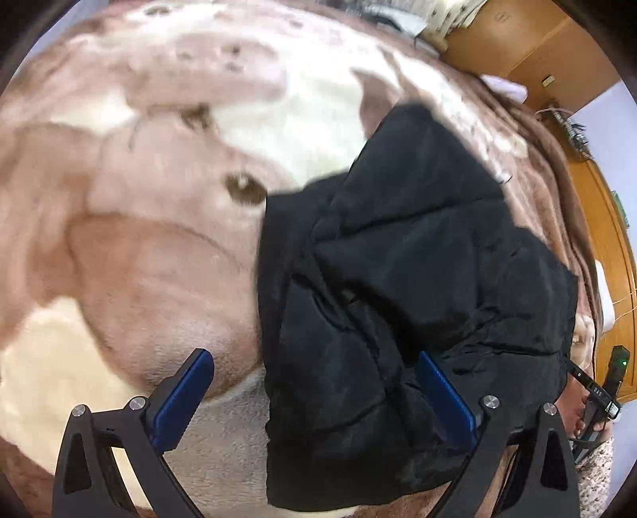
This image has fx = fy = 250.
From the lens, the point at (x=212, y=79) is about 9 inches away.
